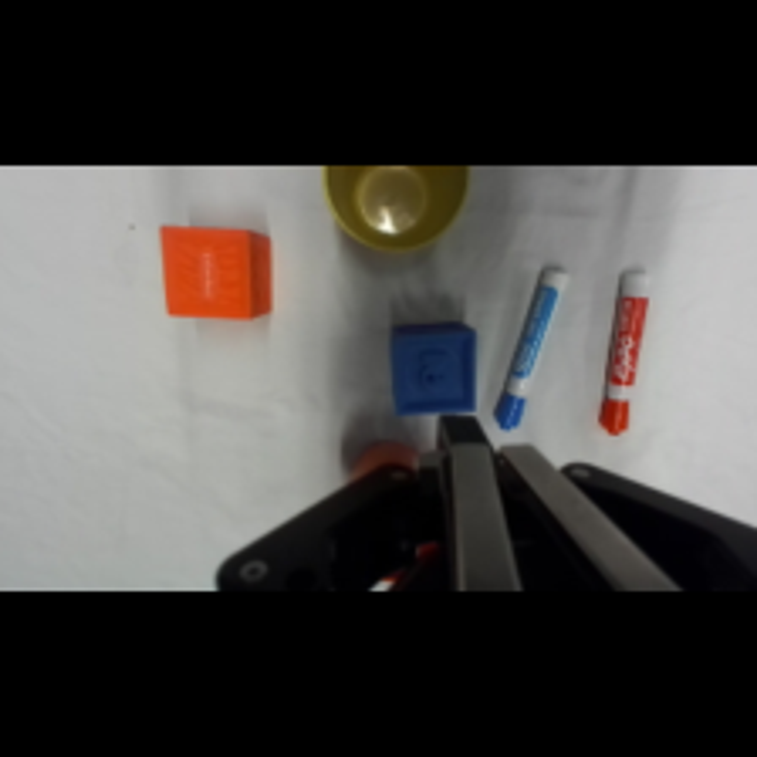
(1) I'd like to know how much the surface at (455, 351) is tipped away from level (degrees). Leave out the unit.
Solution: 3
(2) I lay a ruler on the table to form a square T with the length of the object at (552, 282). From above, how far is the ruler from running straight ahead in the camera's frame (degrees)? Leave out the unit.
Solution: 77
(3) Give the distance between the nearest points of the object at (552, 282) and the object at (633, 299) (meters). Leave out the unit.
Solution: 0.044
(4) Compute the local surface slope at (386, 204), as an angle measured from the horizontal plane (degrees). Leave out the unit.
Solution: 2
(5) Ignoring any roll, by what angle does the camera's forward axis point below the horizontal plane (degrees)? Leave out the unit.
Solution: 77
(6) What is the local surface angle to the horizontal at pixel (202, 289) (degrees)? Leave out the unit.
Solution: 3
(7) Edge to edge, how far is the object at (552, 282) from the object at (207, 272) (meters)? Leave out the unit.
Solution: 0.189
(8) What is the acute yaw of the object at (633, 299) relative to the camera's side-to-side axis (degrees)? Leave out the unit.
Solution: 89
